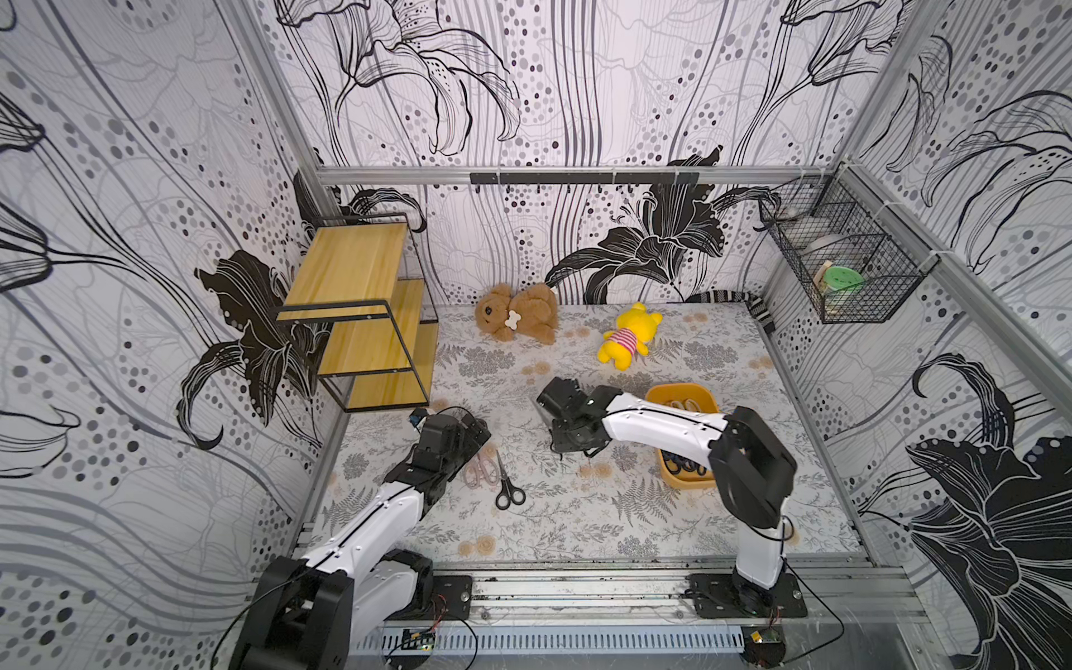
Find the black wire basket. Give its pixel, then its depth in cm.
(857, 262), 82.8 cm
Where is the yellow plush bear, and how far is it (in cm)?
(636, 328), 109.3 cm
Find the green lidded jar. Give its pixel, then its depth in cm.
(838, 277), 81.2 cm
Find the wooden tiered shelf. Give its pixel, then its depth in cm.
(366, 279), 80.8 cm
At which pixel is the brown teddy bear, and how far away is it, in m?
(532, 315), 1.080 m
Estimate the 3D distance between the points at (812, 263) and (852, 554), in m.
0.583
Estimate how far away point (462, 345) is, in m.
1.149
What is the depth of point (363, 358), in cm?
89.8
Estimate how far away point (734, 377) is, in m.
1.080
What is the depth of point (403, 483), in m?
0.608
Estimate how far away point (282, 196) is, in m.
0.847
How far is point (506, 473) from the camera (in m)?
0.907
